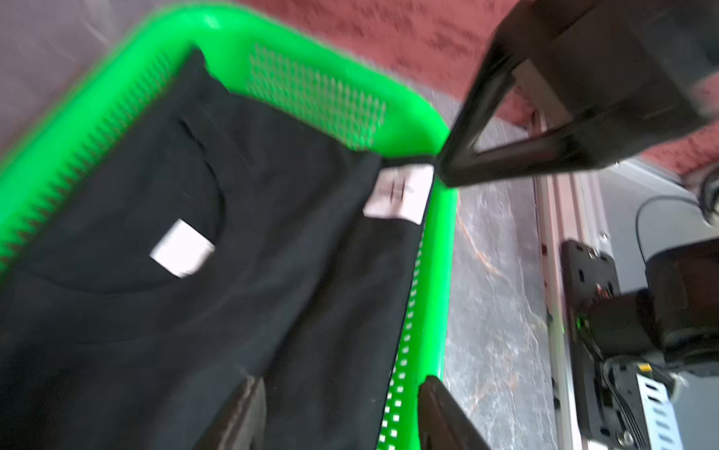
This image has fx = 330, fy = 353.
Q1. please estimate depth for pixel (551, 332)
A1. 37.3 centimeters

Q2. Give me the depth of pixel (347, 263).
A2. 24.7 centimeters

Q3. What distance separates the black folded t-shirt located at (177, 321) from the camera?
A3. 20.8 centimeters

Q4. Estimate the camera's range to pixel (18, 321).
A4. 16.8 centimeters

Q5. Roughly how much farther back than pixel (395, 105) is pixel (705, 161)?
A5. 25.3 centimeters

